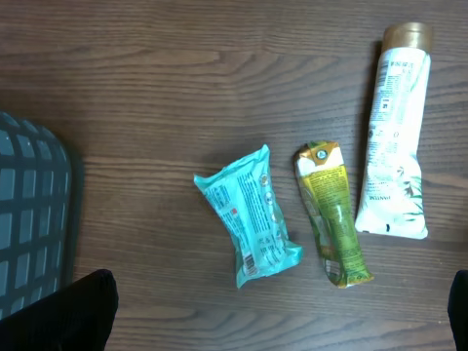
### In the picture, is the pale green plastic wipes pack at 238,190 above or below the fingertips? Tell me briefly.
In the picture, the pale green plastic wipes pack at 238,190 is above the fingertips.

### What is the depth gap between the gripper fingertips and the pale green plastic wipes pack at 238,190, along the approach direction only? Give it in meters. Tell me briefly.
Approximately 0.207 meters.

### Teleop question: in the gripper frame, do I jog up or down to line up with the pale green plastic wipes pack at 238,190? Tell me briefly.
Shift down.

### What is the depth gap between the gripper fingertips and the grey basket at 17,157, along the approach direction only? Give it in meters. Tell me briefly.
Approximately 0.150 meters.

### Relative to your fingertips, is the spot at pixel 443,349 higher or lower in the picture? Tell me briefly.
In the picture, the spot at pixel 443,349 appears lower than the fingertips.

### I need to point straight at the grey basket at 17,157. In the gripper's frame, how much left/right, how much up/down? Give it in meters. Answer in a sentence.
The gripper should go 0.199 meters to the left and 0.020 meters down.

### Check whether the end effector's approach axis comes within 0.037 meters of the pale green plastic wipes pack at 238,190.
No.

